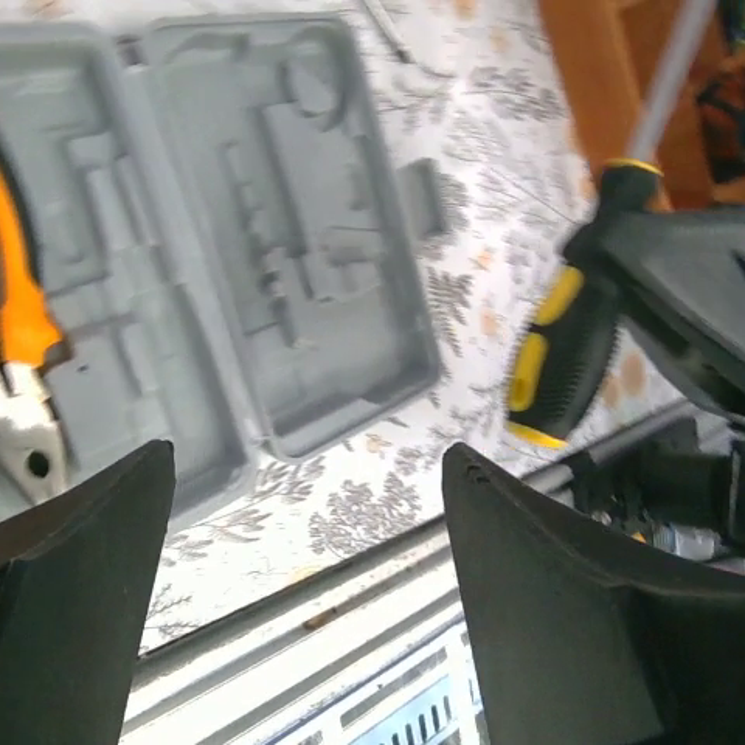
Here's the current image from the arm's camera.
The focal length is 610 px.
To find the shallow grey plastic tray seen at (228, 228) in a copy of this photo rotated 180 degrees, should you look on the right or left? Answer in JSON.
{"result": "right"}
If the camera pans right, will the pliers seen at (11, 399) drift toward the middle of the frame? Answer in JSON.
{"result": "no"}
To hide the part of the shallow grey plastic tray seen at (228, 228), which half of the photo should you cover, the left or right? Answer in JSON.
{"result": "left"}
